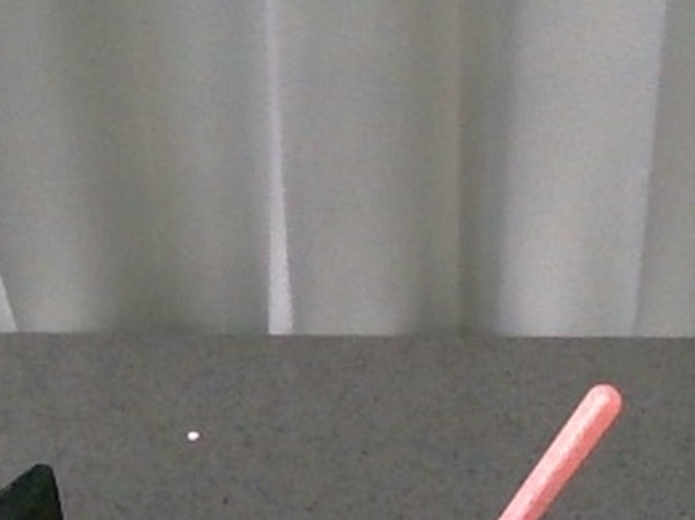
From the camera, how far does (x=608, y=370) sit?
0.628 m

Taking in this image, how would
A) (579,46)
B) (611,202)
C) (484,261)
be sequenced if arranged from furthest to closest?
(484,261)
(611,202)
(579,46)

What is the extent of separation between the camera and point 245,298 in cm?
69.6

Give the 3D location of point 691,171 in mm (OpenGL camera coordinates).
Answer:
(195, 51, -593)

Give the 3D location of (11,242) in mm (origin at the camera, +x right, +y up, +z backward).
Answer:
(-202, 10, -644)

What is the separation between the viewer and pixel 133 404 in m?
0.611

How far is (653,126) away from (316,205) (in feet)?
0.644

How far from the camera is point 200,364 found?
2.123ft

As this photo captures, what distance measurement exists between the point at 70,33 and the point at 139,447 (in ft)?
0.752

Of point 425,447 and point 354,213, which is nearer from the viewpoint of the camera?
point 425,447

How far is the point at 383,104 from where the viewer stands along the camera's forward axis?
1.920ft

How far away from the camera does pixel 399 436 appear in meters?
0.578

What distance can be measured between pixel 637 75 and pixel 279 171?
0.673ft

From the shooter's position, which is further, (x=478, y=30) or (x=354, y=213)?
(x=354, y=213)

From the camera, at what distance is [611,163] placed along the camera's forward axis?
59.0 centimetres

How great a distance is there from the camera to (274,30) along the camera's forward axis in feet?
1.818

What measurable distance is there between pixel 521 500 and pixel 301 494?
282mm

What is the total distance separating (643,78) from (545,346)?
182mm

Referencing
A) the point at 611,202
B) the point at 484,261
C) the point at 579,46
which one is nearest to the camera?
the point at 579,46

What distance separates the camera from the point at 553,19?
0.557 metres

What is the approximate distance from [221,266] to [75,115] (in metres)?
0.139

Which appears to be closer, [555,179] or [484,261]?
[555,179]

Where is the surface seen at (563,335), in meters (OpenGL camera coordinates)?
(0.137, -0.048, -0.662)
